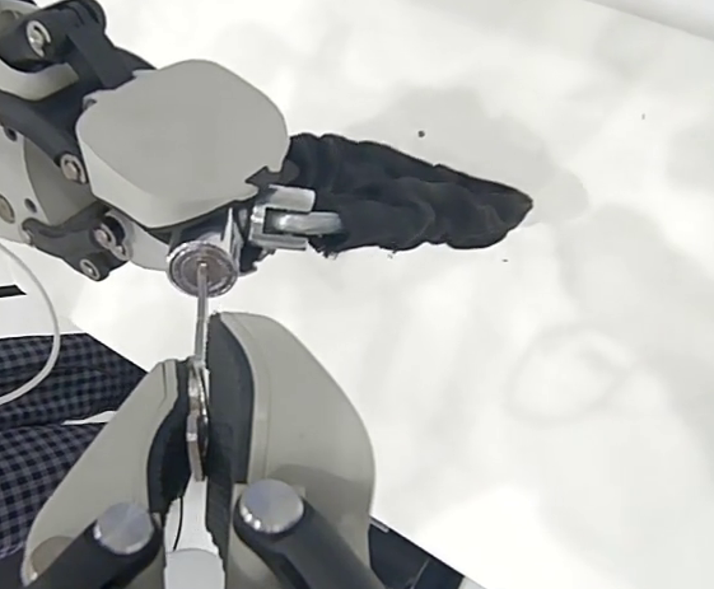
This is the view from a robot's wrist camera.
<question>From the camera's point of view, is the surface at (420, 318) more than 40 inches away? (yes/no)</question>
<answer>No</answer>
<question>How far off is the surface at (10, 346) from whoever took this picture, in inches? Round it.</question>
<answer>Approx. 34 inches</answer>
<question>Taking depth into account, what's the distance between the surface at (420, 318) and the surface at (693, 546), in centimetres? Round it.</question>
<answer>Approx. 23 centimetres</answer>
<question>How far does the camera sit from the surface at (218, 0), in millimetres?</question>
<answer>Approx. 532 millimetres</answer>
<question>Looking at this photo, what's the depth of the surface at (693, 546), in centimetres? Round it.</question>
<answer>Approx. 42 centimetres</answer>
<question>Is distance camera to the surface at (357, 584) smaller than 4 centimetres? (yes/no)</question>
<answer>No</answer>
